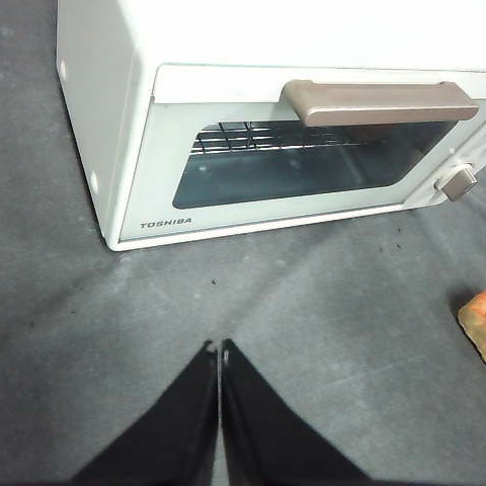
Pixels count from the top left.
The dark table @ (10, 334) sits 32 cm from the camera.
